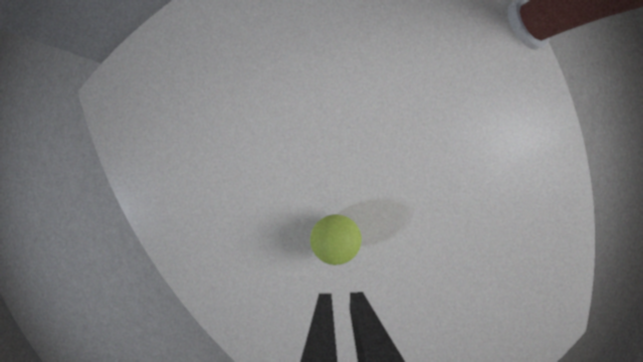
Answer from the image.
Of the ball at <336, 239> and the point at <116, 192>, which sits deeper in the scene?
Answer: point at <116, 192>
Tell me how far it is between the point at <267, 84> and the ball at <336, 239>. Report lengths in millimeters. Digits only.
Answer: 190
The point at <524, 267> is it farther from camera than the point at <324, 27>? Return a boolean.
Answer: True
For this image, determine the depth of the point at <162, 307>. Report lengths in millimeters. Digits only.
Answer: 1066
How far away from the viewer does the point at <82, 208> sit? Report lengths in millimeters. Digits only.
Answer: 986
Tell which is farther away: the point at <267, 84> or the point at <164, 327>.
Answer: point at <164, 327>
